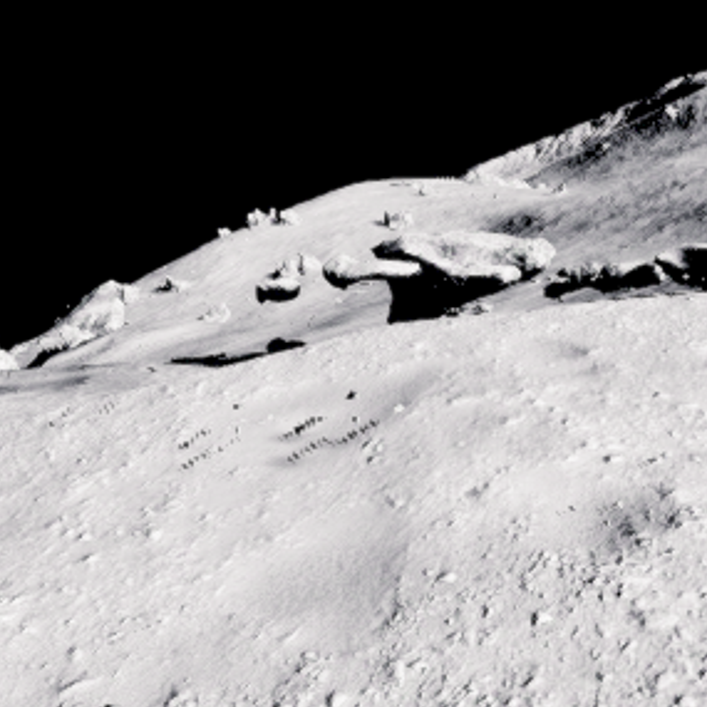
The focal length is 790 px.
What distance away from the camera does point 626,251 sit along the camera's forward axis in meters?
57.3

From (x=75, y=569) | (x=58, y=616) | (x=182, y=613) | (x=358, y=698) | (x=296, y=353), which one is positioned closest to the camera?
(x=358, y=698)

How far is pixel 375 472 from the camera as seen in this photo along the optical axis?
14.1ft

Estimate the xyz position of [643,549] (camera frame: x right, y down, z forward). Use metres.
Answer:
(1.21, 0.81, 3.09)

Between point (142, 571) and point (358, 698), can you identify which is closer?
point (358, 698)

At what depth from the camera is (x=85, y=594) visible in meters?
4.06

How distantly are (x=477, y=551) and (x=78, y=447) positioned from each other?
10.8ft

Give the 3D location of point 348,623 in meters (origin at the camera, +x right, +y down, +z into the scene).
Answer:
(-0.02, 1.13, 3.20)

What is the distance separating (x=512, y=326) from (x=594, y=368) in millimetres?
1112

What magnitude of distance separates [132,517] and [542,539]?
2477 millimetres

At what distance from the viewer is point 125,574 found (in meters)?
4.14

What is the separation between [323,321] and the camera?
74.4 meters

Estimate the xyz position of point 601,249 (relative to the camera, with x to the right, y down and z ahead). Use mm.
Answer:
(20469, -8160, 65536)

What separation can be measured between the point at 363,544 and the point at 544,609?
1.08m

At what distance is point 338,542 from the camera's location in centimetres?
380

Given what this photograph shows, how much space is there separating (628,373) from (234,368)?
2.96 m

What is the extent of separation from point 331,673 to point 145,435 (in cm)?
300

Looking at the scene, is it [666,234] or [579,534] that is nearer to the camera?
[579,534]

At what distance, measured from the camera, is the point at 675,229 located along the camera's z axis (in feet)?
196

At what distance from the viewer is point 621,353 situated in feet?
17.7

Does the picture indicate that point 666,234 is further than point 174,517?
Yes

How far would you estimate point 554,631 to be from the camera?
274cm

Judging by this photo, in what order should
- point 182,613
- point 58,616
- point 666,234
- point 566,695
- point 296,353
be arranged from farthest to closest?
point 666,234 → point 296,353 → point 58,616 → point 182,613 → point 566,695
